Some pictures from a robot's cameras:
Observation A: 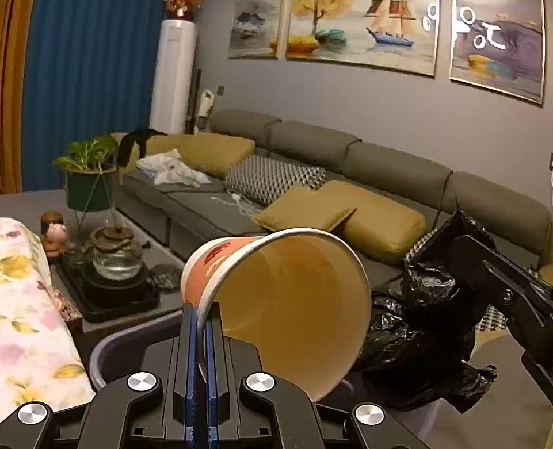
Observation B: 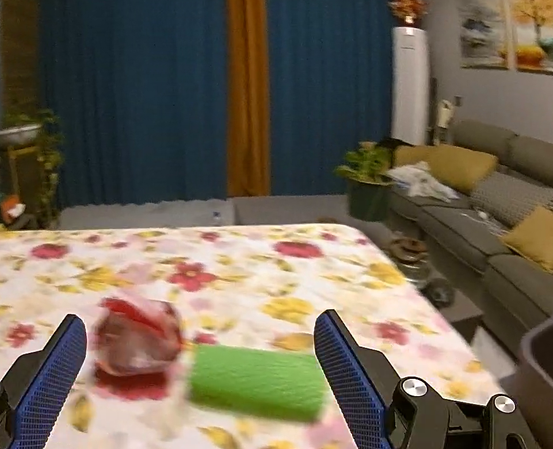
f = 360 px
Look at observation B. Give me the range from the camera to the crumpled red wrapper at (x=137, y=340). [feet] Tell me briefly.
The camera is 0.9 ft from the crumpled red wrapper at (x=137, y=340).

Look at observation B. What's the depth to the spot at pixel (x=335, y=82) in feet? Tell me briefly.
About 10.0 ft.

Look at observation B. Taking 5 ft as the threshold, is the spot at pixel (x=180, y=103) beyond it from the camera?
Yes.

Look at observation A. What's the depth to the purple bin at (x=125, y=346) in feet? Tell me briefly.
It's about 0.8 ft away.

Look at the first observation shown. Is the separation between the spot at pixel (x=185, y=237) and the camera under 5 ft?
No.

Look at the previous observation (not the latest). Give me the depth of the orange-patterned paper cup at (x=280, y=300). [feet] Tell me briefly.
That's 0.5 ft.

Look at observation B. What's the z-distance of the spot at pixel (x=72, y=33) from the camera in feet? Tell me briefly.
Somewhere near 7.7 ft.

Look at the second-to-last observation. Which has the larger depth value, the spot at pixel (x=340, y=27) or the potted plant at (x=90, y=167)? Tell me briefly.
The spot at pixel (x=340, y=27), I'd say.

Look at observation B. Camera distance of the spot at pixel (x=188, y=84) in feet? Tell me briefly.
Roughly 9.1 ft.

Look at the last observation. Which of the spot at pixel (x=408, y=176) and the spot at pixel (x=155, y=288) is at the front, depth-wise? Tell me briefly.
the spot at pixel (x=155, y=288)

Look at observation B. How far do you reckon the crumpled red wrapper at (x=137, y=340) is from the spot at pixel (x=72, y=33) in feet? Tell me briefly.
I get 10.3 ft.

